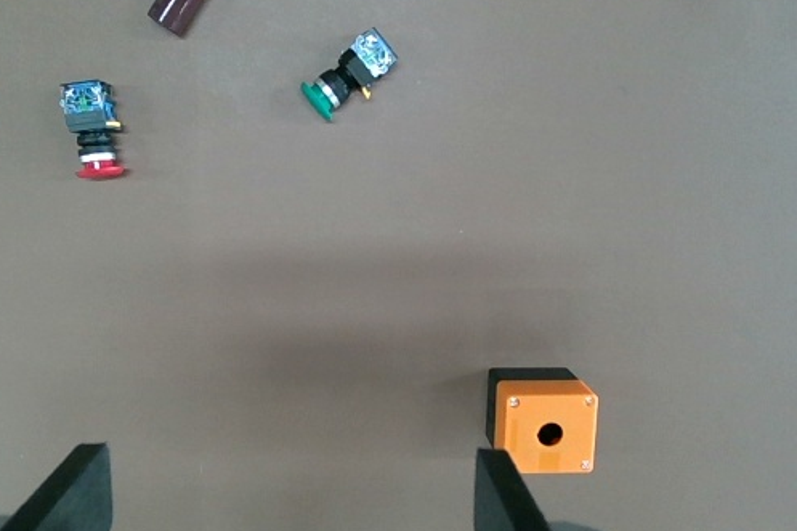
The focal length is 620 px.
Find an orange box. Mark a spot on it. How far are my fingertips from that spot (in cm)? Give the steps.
Where the fingertips would meet: pixel (298, 461), depth ~ 16.4 cm
Orange box: pixel (544, 413), depth ~ 51.9 cm
Ahead = object depth - fingertip depth = 51.9 - 16.4 = 35.5 cm
Right of the fingertips ~ 18.3 cm
Down from the fingertips ~ 9.0 cm
Total distance = sqrt(ahead**2 + right**2 + down**2) = sqrt(35.5**2 + 18.3**2 + 9.0**2) = 40.9 cm
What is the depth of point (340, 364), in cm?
57.5
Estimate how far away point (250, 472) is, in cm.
59.1
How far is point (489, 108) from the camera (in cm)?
53.8
